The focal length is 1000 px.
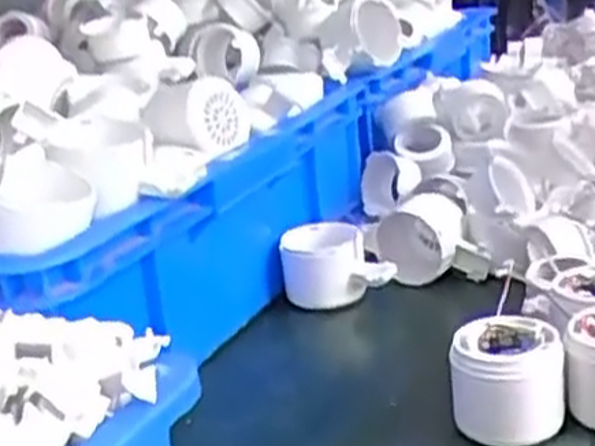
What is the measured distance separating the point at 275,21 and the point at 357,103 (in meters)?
0.107

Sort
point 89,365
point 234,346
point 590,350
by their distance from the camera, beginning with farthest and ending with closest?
point 234,346 > point 590,350 > point 89,365

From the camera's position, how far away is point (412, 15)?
0.977 m

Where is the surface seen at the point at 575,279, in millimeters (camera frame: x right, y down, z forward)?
(162, 33, 574)

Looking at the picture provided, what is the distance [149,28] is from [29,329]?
1.467 feet

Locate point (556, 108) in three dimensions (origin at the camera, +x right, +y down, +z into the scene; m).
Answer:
(0.221, -0.098, 0.845)

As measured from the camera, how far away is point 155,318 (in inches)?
23.06

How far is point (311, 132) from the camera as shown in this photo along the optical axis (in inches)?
29.84

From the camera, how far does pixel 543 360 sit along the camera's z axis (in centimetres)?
49.0

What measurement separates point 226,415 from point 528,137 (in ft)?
1.285

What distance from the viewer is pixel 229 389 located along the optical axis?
591 mm

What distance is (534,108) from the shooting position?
86.9 cm

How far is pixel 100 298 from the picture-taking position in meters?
0.579

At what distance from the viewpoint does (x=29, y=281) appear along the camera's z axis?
0.494 meters

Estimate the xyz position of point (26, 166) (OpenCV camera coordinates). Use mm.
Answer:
(-142, -30, 541)

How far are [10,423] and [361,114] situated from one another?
1.592 feet

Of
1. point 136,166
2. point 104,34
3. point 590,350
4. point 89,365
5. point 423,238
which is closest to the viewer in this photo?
point 89,365

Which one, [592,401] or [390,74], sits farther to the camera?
[390,74]

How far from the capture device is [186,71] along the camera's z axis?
833mm

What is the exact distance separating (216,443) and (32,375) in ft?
0.524

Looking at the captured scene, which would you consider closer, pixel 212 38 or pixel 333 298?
pixel 333 298

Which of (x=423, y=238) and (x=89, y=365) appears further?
(x=423, y=238)

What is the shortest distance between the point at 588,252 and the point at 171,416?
1.077ft
